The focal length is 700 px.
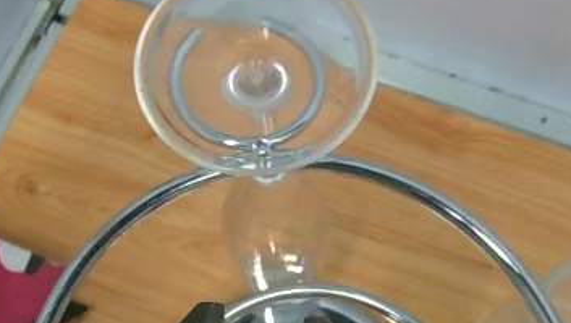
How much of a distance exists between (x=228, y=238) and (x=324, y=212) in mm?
62

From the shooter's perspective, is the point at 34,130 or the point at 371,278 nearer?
the point at 371,278

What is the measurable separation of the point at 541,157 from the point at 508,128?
0.028 meters

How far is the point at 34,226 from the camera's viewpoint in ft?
1.450

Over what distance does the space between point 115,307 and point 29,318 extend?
0.169ft

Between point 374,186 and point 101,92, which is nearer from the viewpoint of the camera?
point 374,186

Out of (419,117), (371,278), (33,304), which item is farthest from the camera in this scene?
(419,117)

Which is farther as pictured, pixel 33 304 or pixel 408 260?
pixel 408 260

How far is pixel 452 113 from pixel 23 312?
0.970ft

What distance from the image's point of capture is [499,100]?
48.1 cm

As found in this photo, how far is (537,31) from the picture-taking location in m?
0.428

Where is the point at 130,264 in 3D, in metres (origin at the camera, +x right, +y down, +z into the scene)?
(-0.097, 0.065, 0.431)

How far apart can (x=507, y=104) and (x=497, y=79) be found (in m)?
0.018

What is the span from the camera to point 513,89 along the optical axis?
0.482 metres

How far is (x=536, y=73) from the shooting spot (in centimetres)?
46.2

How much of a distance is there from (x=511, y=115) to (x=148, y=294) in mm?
267

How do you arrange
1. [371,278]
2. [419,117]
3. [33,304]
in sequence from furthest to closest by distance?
1. [419,117]
2. [371,278]
3. [33,304]

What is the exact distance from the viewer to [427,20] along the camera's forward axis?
45.8 centimetres

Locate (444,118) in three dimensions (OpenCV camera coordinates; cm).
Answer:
(10.3, -2.7, 46.5)

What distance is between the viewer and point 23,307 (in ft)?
1.297

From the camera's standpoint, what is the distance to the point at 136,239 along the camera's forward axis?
0.437 m

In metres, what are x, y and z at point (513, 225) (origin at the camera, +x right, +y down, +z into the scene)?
(0.141, 0.040, 0.435)

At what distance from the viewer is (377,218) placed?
1.440 feet
